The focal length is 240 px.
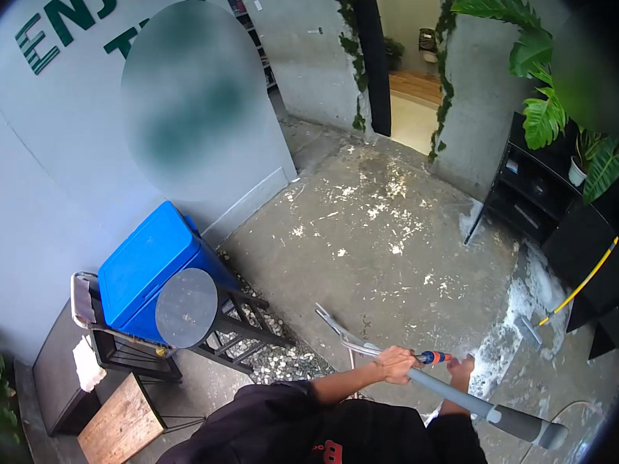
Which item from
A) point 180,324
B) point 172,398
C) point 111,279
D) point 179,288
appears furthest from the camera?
point 172,398

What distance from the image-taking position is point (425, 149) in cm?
201.6

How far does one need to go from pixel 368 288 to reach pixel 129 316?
53.33 inches

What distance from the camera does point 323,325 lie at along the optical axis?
1.311 meters

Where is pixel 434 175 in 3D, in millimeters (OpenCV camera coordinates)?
(1060, -483, 1773)

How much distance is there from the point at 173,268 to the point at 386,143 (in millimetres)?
2085

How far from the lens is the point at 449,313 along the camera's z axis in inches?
47.15

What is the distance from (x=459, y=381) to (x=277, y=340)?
39.52 inches

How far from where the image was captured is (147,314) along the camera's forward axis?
3.093 feet

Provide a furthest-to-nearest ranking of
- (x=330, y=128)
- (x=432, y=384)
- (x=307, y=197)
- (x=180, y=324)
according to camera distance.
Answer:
(x=330, y=128) → (x=307, y=197) → (x=180, y=324) → (x=432, y=384)

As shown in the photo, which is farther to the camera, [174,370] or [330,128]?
[330,128]

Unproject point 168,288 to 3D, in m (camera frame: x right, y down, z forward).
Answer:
(-0.569, 0.227, 0.820)

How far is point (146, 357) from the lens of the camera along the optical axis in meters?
1.398

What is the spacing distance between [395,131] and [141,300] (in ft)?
7.837

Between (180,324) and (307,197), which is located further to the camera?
(307,197)

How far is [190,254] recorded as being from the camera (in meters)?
0.978

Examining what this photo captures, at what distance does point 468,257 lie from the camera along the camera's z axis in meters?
1.361

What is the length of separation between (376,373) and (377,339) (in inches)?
37.58

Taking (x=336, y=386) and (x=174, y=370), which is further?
(x=174, y=370)

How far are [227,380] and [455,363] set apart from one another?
132.2cm

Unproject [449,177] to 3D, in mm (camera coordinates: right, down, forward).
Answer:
(1126, -441, 1631)

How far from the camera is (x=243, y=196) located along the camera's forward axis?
1734mm

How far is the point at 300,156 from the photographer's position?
223.1cm
